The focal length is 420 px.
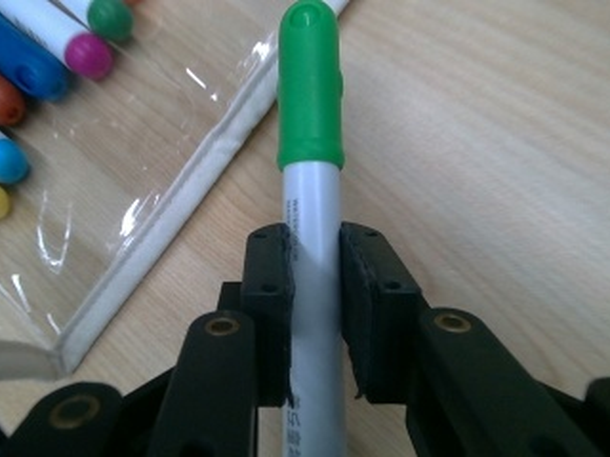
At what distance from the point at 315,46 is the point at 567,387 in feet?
0.365

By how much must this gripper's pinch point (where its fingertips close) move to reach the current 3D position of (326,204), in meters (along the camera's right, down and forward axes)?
(0.004, -0.012, -0.019)

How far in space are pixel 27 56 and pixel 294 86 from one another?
0.337ft

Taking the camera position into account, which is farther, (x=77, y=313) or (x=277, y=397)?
(x=77, y=313)

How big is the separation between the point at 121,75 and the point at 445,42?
4.50 inches

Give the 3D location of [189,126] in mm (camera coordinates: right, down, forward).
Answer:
(-40, -35, 140)

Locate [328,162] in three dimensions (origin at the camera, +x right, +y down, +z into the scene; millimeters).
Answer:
(5, -15, 95)

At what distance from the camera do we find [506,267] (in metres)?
0.124

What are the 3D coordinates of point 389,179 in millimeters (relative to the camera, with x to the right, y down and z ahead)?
(26, -15, 132)

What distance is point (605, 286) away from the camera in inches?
4.77

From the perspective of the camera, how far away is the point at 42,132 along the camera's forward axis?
145 mm

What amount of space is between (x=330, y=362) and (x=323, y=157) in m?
0.045

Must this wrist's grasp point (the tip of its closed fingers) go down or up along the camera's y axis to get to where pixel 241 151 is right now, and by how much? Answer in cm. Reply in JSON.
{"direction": "up", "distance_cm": 3.2}

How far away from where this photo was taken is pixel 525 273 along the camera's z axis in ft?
0.404

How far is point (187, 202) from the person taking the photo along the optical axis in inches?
5.13

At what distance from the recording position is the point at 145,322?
128 millimetres

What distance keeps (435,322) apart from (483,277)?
2.40 inches

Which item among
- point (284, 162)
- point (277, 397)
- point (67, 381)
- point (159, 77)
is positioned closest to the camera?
point (277, 397)

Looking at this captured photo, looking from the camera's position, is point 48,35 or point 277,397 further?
point 48,35

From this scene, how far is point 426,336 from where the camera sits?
68mm

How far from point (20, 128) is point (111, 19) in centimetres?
5.3

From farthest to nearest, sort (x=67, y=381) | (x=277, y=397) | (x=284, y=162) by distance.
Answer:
1. (x=67, y=381)
2. (x=284, y=162)
3. (x=277, y=397)

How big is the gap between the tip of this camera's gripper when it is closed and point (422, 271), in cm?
3.6

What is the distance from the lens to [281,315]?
2.85 inches

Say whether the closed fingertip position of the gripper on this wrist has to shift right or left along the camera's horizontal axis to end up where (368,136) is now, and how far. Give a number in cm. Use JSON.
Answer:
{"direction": "right", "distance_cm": 1.9}

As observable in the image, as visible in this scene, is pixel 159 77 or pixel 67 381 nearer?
pixel 67 381

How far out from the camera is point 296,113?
96 millimetres
